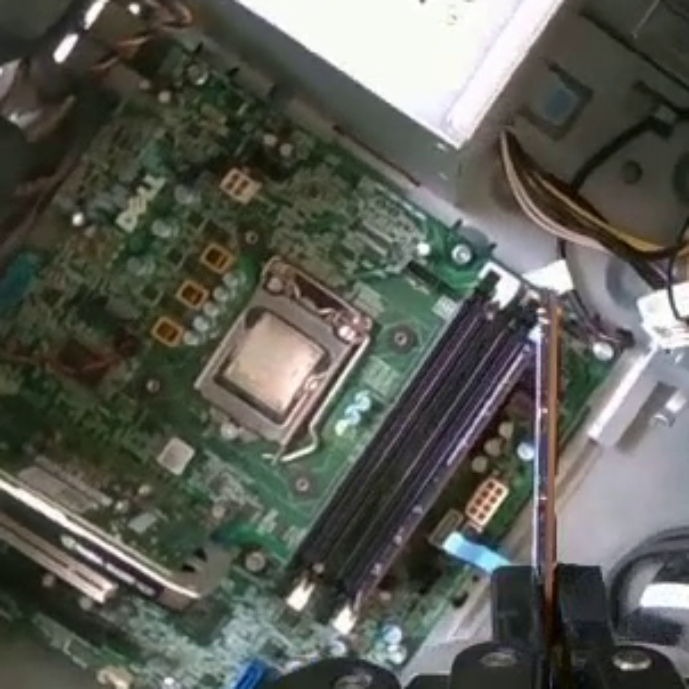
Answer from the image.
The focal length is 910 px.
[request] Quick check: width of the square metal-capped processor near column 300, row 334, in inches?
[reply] 2.0 inches
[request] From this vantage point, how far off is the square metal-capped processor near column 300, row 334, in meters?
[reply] 0.375 meters
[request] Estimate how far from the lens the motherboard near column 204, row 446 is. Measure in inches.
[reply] 15.0 inches
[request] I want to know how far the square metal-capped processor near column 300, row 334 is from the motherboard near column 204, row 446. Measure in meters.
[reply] 0.064 meters
